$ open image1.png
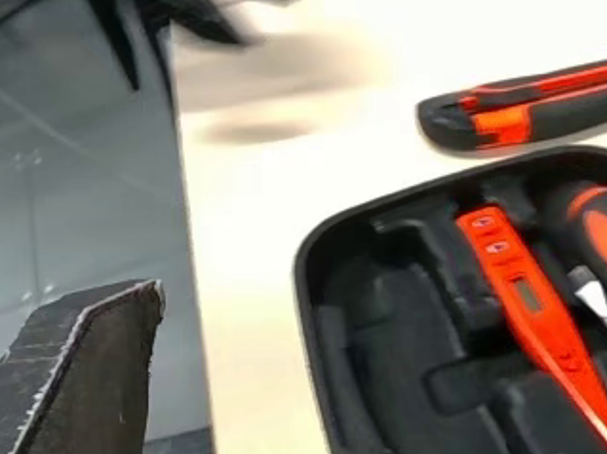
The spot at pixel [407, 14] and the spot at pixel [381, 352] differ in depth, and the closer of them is the spot at pixel [381, 352].
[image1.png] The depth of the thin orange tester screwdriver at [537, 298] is 244 mm.
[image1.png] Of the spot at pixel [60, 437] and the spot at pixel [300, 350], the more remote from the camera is the spot at pixel [300, 350].
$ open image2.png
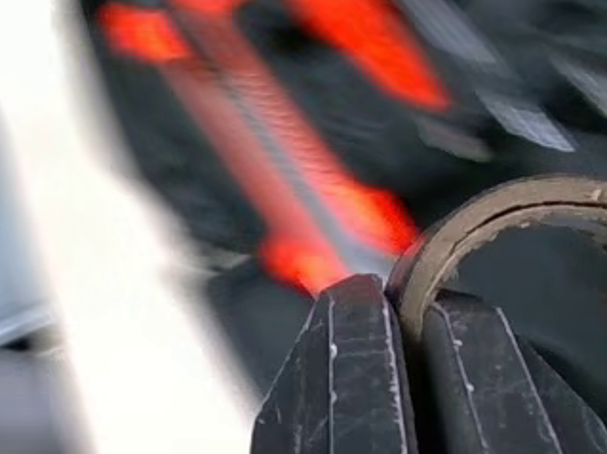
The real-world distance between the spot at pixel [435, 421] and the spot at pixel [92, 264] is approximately 162 mm.
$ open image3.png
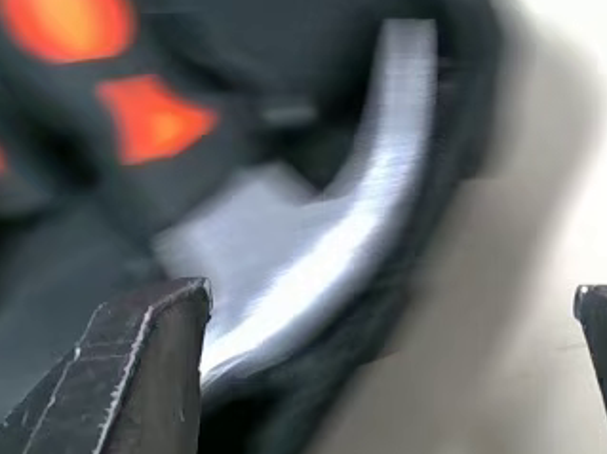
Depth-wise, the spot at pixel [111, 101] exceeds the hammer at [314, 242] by 29 mm.
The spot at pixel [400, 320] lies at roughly 138 mm from the camera.
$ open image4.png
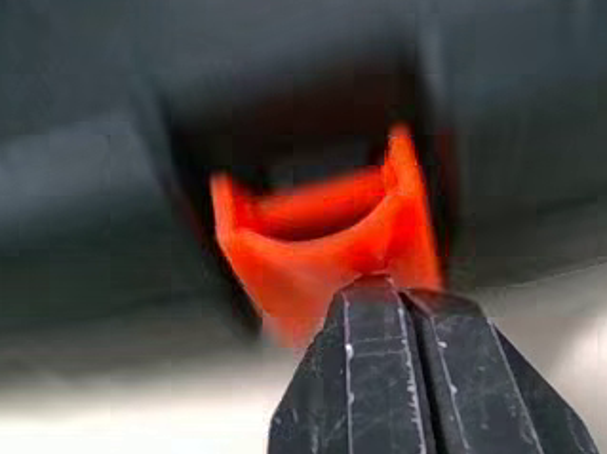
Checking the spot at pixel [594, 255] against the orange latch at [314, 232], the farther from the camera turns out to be the spot at pixel [594, 255].
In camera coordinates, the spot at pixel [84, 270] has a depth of 103 mm.
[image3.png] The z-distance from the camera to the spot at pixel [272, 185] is 150 mm.
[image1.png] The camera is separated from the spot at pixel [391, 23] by 433 mm.
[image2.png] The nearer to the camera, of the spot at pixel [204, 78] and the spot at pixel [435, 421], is the spot at pixel [435, 421].
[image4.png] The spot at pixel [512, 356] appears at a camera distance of 73 mm.
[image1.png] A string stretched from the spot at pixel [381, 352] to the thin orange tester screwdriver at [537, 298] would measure 56 mm.
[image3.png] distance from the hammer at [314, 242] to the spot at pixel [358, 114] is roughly 34 mm
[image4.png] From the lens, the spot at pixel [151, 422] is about 134 mm away.
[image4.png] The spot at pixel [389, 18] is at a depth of 94 mm.
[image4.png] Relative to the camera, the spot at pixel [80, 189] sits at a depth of 96 mm.
